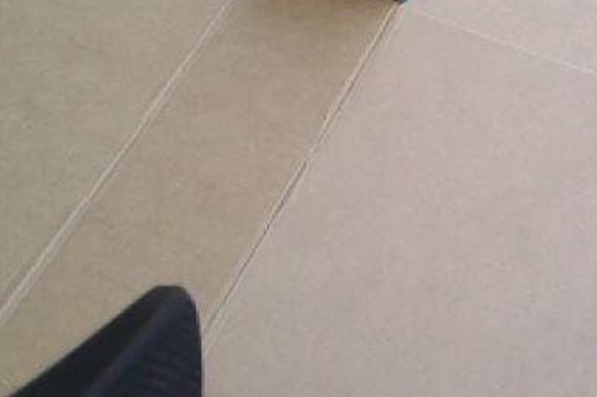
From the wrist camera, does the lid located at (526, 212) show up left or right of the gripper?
In the photo, the lid located at (526, 212) is found to the right of the gripper.

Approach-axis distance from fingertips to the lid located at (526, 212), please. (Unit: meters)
Projected onto the approach axis, the distance from the fingertips to the lid located at (526, 212) comes to 0.308 meters.

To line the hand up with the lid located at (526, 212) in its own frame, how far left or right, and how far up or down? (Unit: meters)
The alignment correction needed for the lid located at (526, 212) in gripper coordinates is 0.055 meters to the right and 0.134 meters down.

